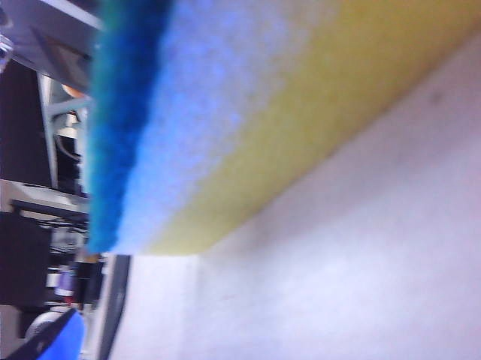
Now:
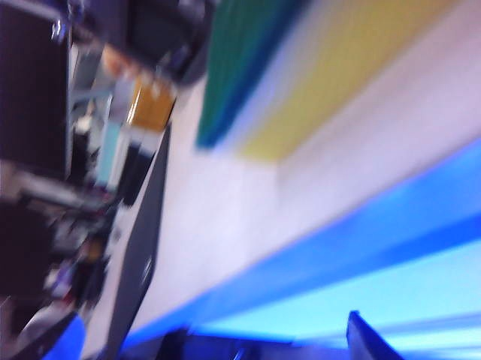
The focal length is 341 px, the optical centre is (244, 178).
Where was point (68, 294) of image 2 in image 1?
[69, 297]
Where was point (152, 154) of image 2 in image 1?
hidden
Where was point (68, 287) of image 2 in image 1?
[69, 291]
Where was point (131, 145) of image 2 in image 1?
hidden
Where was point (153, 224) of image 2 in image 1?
hidden
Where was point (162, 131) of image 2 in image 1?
hidden
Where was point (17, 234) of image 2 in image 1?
[13, 243]
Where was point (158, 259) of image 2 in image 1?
[129, 293]
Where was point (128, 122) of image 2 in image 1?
hidden
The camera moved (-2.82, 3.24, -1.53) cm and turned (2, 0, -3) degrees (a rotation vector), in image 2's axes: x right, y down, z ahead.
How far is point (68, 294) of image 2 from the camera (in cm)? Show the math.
Same point in image 1: (69, 297)
Lens distortion: small
Corrected for the turn = (69, 297) rotated by (-2, 0, 3) degrees = (60, 301)
Shift in x = 60 - 68 = -8 px, too small to triangulate
Depth ~ 170.8 cm
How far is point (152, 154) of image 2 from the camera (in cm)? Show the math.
Same point in image 1: hidden, so can't triangulate
Depth ~ 65.0 cm
